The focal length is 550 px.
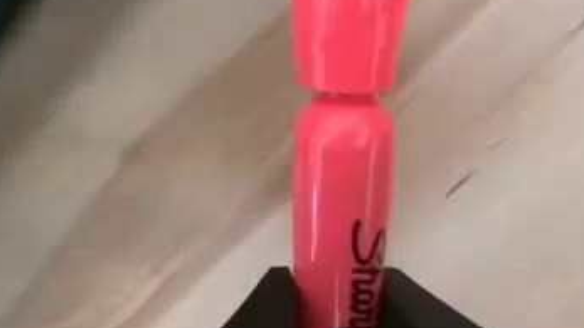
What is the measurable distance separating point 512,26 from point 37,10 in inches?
3.88

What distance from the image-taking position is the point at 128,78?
0.392 ft

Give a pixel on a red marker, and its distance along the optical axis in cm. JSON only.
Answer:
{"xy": [345, 216], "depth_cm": 8.6}

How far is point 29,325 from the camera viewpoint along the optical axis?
0.14m

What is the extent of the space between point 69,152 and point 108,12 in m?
0.03

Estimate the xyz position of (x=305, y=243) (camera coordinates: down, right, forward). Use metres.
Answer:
(0.013, 0.002, 0.088)

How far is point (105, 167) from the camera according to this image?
12.6 cm

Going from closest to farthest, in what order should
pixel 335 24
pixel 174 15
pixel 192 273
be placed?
pixel 335 24, pixel 174 15, pixel 192 273

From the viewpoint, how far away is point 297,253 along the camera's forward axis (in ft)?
0.30

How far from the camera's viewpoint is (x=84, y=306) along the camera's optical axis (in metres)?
0.14

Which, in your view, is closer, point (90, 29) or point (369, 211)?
point (369, 211)

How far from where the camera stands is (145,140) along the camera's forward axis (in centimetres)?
12.4

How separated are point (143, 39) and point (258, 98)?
0.089 feet

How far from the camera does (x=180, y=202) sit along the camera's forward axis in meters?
0.13

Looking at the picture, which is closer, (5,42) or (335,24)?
(335,24)

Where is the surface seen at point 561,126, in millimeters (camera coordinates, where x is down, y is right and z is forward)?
(-8, 60, 122)

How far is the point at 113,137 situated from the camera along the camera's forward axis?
0.12 m

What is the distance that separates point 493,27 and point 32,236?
4.58 inches
